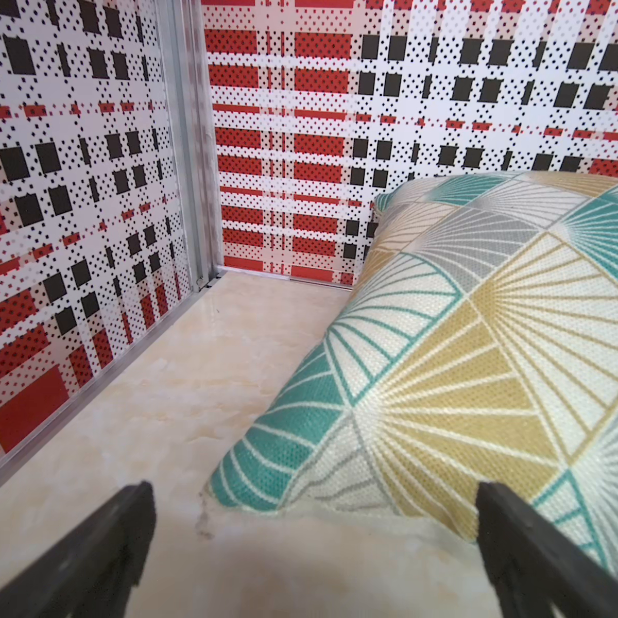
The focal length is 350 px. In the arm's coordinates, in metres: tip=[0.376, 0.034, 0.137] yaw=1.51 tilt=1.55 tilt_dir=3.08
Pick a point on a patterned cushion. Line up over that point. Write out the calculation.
Patterned cushion: at (535, 347)
Going straight down, the gripper lands: below the picture
Offset right in the picture ≈ 0.094 m
Offset up in the picture ≈ 0.060 m
Picture right, in the arm's axes = (cos(yaw), sin(yaw)) = (cos(1.51), sin(1.51)) = (0.061, 0.998)
Picture up, in the arm's axes = (-sin(yaw), cos(yaw)) = (-0.998, 0.061)
Move = offset right · picture right + offset up · picture up = 0.094 · (0.061, 0.998) + 0.060 · (-0.998, 0.061) = (-0.054, 0.097) m
Target = tip + move = (0.376, 0.034) + (-0.054, 0.097) = (0.322, 0.131) m
Length of the move = √((-0.054)² + 0.097²) = 0.111 m
Already lined up (within 0.02 m)? 0.111 ≥ 0.02, so no
